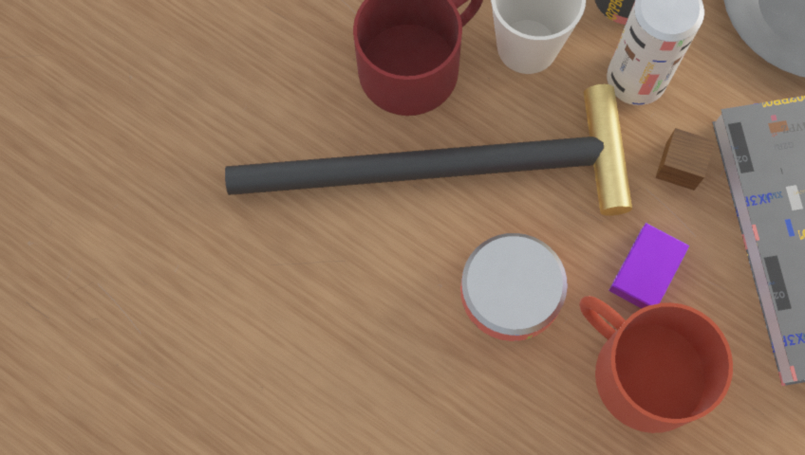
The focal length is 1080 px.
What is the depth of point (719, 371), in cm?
83.3
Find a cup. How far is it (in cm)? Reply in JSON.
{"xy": [533, 23], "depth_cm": 96.6}
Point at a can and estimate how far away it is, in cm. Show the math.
Pixel: (513, 286)
Edges: (513, 233), (513, 340)
Span in pixels = 340 - 233 = 107 px
Actual span ≈ 8.7 cm
Depth = focal length · actual span / span in pixels = 1080 · 8.7 / 107 = 87.8 cm
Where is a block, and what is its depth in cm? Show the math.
Pixel: (648, 267)
Edges: (631, 302), (666, 234)
Span in pixels = √((666 - 631)² + (302 - 234)²) = 76 px
Actual span ≈ 6.4 cm
Depth = focal length · actual span / span in pixels = 1080 · 6.4 / 76 = 90.9 cm
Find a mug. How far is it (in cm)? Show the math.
Pixel: (659, 364)
Edges: (595, 370), (727, 342)
Span in pixels = √((727 - 595)² + (370 - 342)²) = 135 px
Actual span ≈ 10.5 cm
Depth = focal length · actual span / span in pixels = 1080 · 10.5 / 135 = 84.0 cm
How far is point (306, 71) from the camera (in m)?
0.960
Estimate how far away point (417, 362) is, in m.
0.885
